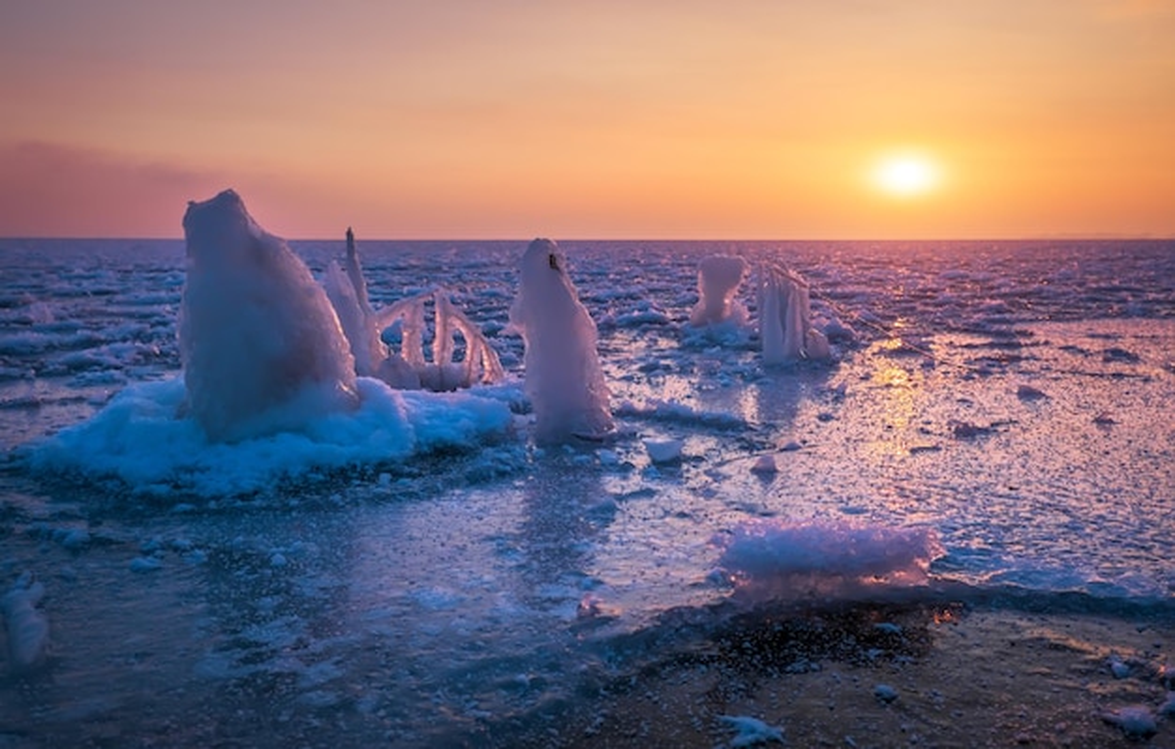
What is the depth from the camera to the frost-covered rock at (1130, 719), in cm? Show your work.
Edges: (1102, 718), (1157, 718)
Physical span parallel to the image plane ~ 18.9 cm
Apparent span = 1157 - 1102 = 55 px
Focal length ~ 880 px
Distance = focal length * physical span / apparent span = 880 * 18.9 / 55 = 302.4 cm
